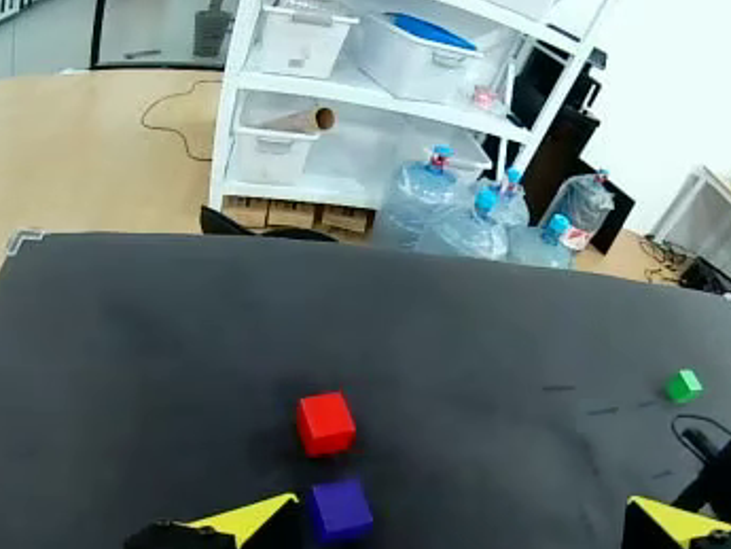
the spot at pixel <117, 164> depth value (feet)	5.9
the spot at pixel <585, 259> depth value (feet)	6.9
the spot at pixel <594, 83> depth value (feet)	5.7
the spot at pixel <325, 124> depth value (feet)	4.7
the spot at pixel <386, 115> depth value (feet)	6.1
